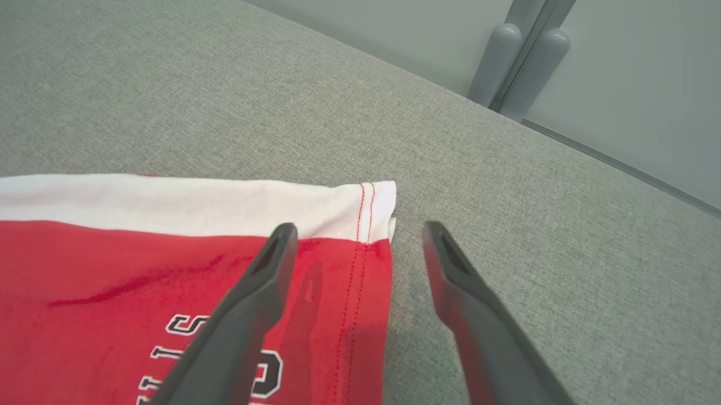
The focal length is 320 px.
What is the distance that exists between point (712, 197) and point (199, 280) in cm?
64.0

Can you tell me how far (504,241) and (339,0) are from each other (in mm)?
467

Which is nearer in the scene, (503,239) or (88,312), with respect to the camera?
(88,312)

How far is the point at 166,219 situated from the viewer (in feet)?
0.47

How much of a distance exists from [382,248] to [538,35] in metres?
0.40

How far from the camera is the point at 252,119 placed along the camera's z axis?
19.0 cm

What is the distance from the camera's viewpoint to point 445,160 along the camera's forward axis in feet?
0.64

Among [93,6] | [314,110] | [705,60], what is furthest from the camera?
[705,60]

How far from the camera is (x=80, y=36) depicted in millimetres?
205

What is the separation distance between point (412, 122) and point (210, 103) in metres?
0.12

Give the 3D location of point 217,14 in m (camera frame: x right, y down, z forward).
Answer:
(-0.105, -0.139, 0.230)

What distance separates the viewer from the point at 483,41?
435 mm

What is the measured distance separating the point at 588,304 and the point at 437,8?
0.41m

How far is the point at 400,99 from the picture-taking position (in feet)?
0.70

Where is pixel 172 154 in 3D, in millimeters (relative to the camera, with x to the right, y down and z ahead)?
(-104, -27, 173)

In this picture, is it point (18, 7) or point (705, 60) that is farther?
point (705, 60)

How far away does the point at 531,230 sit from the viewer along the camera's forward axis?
0.588 ft

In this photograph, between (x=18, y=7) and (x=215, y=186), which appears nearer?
(x=215, y=186)

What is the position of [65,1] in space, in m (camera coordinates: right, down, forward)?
(-0.218, -0.150, 0.220)

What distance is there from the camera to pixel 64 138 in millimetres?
171

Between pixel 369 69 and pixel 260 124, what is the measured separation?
3.42 inches

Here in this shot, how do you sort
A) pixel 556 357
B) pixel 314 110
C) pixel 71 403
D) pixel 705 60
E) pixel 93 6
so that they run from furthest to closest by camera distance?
pixel 705 60 > pixel 93 6 > pixel 314 110 > pixel 556 357 > pixel 71 403

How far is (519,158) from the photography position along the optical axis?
20.3cm
